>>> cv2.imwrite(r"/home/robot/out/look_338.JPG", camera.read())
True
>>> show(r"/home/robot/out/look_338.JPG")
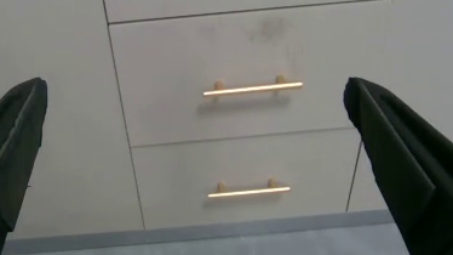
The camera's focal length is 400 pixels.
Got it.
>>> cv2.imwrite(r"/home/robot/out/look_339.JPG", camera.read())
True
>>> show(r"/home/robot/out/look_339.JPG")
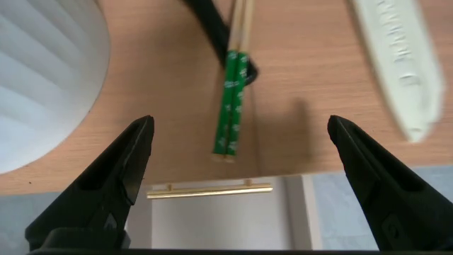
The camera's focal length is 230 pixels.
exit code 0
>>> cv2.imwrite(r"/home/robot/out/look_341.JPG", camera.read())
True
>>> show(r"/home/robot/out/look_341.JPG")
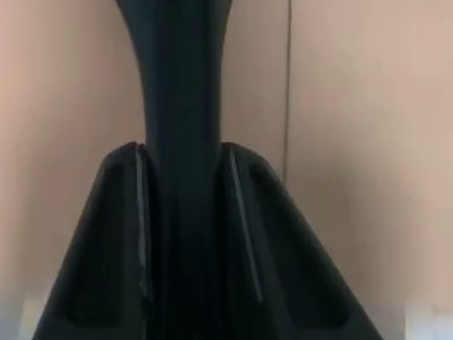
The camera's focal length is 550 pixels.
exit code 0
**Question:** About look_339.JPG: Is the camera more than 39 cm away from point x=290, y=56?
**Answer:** No

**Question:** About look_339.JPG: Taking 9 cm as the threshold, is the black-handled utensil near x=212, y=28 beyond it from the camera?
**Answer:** Yes

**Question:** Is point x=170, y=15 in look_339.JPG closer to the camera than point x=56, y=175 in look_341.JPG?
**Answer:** No

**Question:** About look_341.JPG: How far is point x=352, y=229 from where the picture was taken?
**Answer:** Approx. 15.7 cm

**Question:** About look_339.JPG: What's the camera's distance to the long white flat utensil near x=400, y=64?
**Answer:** Approx. 15.9 cm

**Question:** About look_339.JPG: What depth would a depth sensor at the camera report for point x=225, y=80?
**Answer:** Approx. 16.3 cm

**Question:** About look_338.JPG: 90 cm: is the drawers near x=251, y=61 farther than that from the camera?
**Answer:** No

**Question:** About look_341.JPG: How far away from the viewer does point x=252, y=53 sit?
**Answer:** Approx. 16.8 cm

